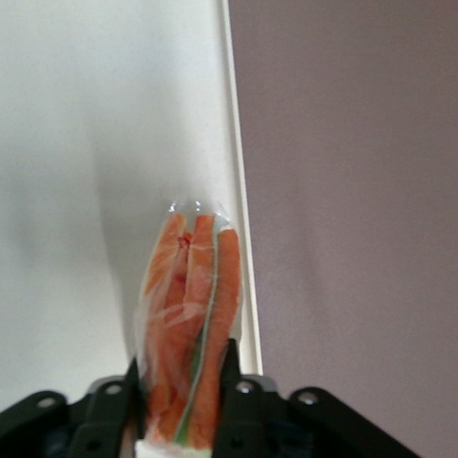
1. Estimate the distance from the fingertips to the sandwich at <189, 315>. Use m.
approx. 0.023m
